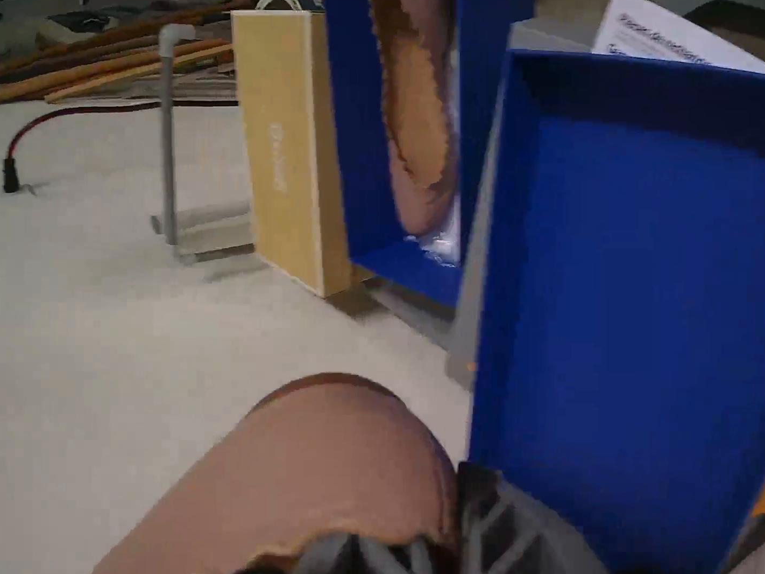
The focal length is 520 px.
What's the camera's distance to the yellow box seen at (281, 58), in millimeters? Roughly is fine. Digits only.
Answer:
472
